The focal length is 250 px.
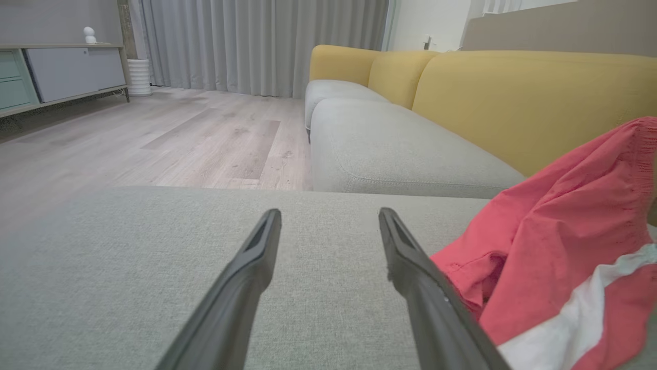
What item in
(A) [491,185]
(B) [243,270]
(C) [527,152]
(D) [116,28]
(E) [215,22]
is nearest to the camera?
(B) [243,270]

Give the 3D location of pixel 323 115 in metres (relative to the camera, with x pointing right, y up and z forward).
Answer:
(-0.023, 0.366, 1.145)

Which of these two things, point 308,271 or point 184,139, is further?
point 184,139

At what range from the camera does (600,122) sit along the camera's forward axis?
1.808ft

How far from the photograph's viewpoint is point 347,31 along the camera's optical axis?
10.286 ft

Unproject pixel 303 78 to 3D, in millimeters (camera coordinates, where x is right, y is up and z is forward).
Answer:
(-336, 1566, 3339)

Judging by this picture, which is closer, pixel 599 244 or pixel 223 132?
pixel 599 244

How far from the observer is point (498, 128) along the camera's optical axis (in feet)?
2.798

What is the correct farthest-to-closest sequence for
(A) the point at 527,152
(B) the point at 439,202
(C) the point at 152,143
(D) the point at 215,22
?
(D) the point at 215,22
(C) the point at 152,143
(A) the point at 527,152
(B) the point at 439,202

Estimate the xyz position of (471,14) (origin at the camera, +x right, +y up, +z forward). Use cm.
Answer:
(88.7, 112.4, 150.3)

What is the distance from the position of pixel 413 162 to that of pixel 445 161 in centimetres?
9.2

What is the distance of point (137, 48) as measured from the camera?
8.524ft

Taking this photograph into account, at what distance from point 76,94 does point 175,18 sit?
1.829m

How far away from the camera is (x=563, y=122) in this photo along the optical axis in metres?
0.632

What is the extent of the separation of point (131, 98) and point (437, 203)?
10.375 feet

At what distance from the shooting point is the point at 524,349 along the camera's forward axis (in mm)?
163

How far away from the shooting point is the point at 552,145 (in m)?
0.659

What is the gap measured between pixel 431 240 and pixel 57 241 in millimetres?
418

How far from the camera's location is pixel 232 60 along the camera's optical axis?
3.169m

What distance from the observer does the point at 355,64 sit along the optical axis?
2.525m

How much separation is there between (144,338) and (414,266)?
0.668ft

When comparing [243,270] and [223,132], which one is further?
[223,132]

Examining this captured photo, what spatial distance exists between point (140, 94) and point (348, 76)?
7.289ft
